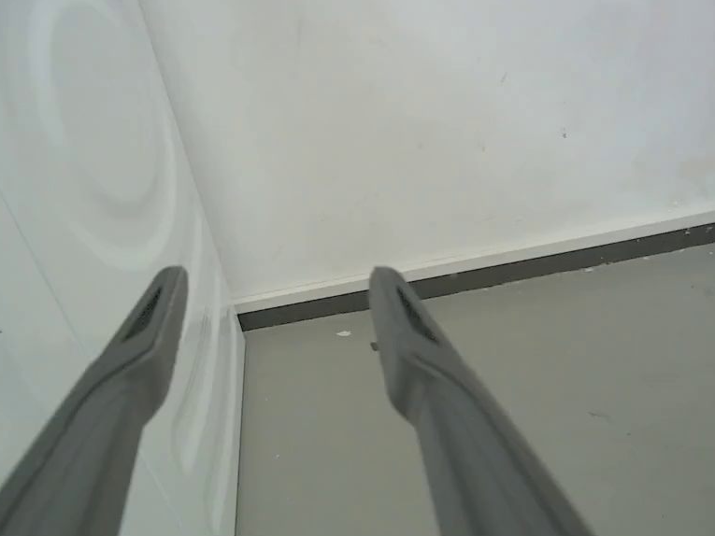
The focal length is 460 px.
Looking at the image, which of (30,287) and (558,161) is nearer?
(30,287)

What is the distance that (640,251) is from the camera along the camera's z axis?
0.877 meters

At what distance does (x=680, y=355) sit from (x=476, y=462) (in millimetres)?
754

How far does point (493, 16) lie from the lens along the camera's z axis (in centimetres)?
65.3

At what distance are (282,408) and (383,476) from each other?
180mm

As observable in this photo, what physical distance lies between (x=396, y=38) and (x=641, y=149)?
0.434m

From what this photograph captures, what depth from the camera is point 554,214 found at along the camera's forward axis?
32.33 inches

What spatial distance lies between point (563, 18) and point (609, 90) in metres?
0.135

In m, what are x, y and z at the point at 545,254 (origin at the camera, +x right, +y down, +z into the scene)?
(0.310, -0.024, 0.844)

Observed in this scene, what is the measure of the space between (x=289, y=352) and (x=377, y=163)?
34.5cm

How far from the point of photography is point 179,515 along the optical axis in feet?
1.192

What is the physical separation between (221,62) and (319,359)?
1.579ft

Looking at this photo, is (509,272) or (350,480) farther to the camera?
(509,272)

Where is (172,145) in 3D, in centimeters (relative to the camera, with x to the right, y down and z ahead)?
(-24.1, -16.1, 56.4)

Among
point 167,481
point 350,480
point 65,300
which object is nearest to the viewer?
point 65,300

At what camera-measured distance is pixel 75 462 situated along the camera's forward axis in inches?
2.30

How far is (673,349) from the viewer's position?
71.1cm

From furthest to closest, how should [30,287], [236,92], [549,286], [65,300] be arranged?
[549,286]
[236,92]
[65,300]
[30,287]

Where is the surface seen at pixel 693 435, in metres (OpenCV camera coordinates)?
(0.381, 0.193, 0.598)

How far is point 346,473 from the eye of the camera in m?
0.590

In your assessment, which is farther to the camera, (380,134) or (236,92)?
(380,134)

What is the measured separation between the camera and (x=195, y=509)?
0.403 m

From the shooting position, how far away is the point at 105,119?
361mm
